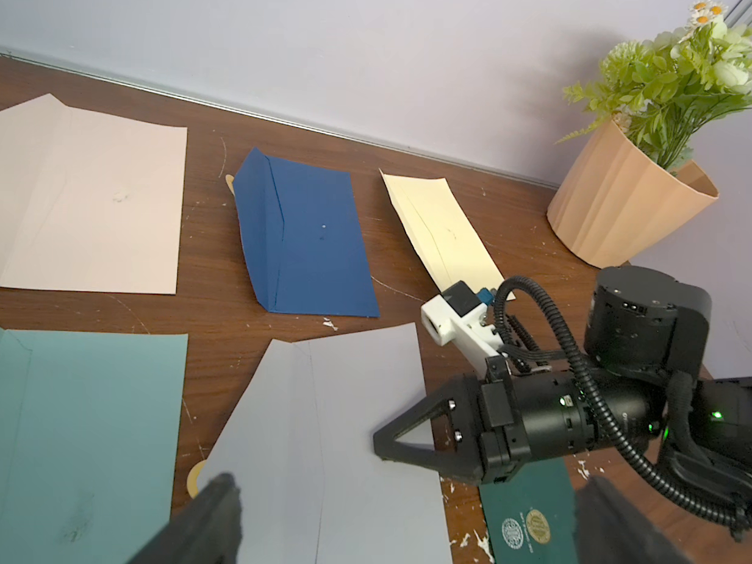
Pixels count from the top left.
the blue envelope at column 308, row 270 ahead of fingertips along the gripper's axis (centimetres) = 30.2
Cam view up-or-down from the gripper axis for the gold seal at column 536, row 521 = down
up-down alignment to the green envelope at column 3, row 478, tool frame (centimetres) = 12.3 down
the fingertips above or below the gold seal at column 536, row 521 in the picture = above
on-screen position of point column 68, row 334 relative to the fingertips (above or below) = above
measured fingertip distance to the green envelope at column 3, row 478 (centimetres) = 27.3
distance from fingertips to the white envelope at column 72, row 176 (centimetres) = 42.8
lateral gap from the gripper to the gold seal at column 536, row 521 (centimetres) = 11.4 to the right
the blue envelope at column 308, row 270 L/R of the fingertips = left
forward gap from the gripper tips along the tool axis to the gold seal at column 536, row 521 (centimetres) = 15.6
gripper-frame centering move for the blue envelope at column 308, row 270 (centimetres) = 9.8 to the left / 11.9 down
